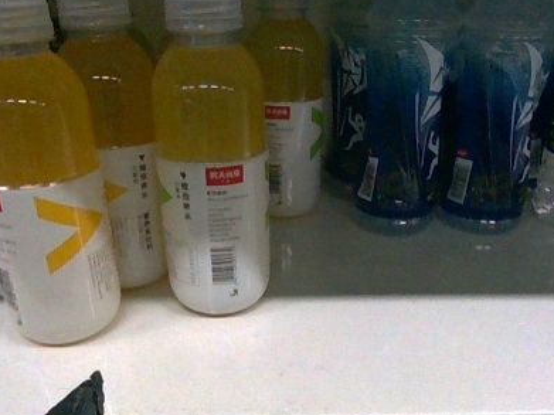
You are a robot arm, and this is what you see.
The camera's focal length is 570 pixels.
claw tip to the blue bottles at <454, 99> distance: 389 mm.
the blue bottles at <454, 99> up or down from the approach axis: Down.
